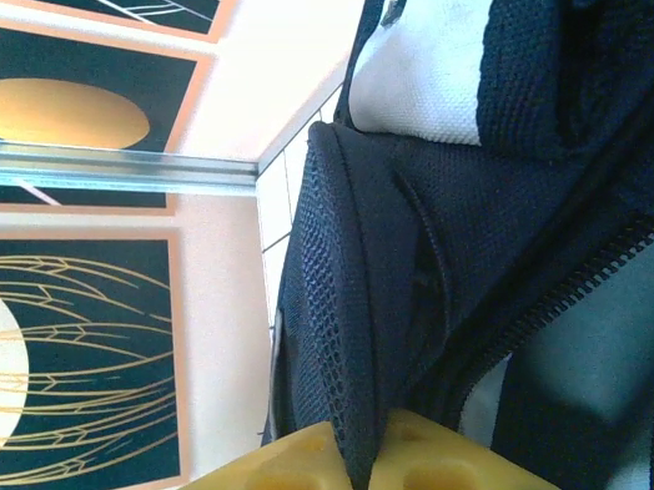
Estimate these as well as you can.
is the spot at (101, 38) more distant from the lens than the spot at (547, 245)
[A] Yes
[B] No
A
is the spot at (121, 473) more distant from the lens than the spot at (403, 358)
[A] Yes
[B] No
A
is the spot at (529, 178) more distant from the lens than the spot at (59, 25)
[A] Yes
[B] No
B
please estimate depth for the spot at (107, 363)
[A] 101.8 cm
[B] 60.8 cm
B
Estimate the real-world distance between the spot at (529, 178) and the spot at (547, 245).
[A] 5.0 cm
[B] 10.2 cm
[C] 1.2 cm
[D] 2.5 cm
C
